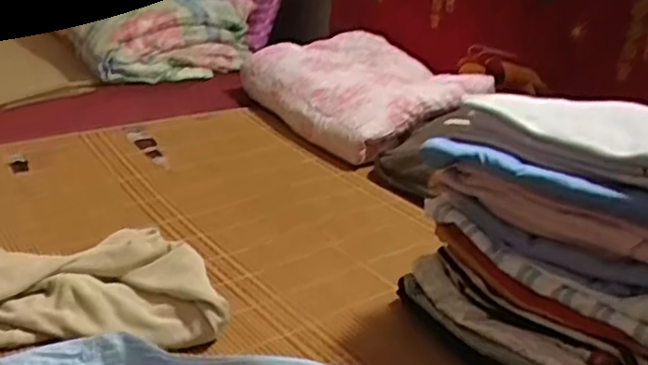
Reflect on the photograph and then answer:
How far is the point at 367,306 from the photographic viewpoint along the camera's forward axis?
85.4cm

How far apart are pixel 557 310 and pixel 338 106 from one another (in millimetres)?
691

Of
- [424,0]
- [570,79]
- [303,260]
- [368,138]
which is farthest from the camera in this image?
[424,0]

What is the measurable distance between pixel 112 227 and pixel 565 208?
2.072 feet

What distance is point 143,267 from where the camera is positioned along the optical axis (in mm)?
793

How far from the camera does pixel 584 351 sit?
25.01 inches

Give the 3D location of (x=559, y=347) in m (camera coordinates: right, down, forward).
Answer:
(0.233, 0.164, 0.658)

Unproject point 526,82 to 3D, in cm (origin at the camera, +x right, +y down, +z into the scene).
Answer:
(40.8, -20.2, 133.5)

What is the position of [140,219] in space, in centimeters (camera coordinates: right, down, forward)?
(-27.6, 5.5, 99.4)

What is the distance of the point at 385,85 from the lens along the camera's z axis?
1.33 m

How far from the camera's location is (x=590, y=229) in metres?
0.64

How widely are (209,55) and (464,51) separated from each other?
0.63 m

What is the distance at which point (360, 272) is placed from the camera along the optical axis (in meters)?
0.91

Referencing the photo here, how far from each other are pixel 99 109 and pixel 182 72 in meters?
0.24

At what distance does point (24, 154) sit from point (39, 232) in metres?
0.25

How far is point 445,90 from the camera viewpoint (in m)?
1.27

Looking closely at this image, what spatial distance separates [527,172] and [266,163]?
0.65 m

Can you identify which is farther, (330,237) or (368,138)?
(368,138)

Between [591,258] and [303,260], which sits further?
[303,260]

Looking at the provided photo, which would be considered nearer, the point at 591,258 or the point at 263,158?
the point at 591,258

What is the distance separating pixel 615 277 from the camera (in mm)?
638

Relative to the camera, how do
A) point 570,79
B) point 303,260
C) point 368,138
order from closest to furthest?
1. point 303,260
2. point 368,138
3. point 570,79

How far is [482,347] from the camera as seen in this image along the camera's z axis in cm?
69.2
